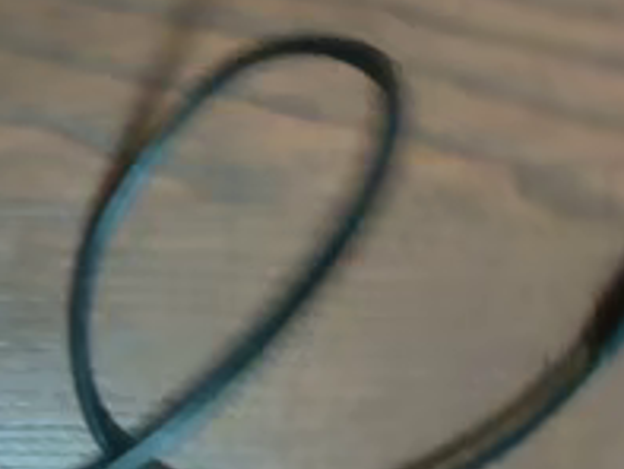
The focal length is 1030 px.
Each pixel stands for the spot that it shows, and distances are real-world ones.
How far is point x=400, y=55 located from point x=292, y=134?
31 mm
Along the viewing direction, how far away is point x=131, y=340?
236 mm
I need the actual distance from point x=308, y=223 to point x=52, y=394, not the on-screen one.
72 mm
How far off is point x=52, y=394 from whoever took this picture?
230 mm
